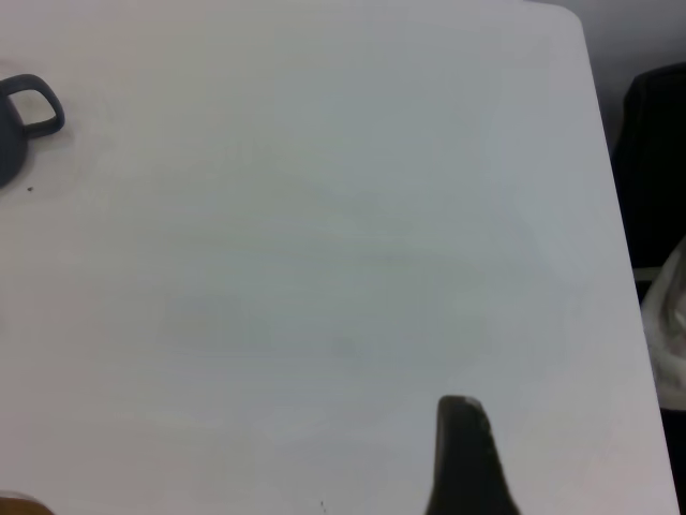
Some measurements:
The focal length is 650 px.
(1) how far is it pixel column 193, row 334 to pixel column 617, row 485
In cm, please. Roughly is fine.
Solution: 31 centimeters
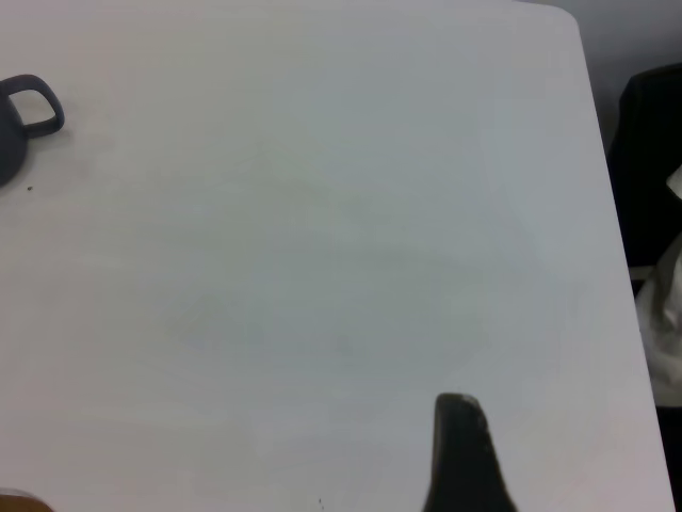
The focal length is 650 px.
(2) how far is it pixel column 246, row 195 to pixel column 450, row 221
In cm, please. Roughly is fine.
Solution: 17 centimeters
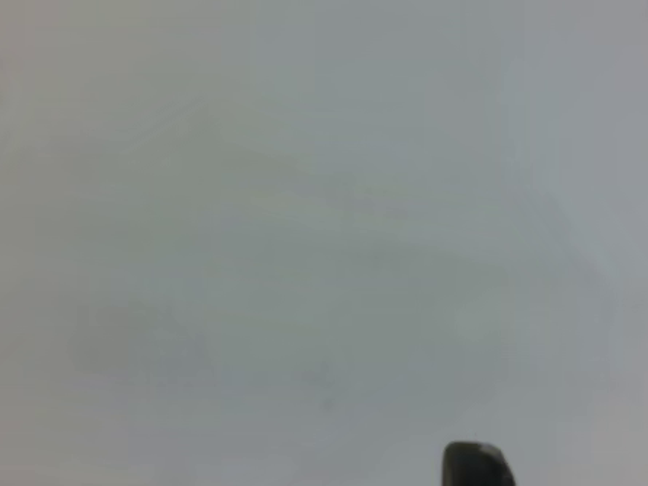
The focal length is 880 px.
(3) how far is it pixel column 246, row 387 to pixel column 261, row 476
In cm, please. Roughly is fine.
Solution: 5 centimeters
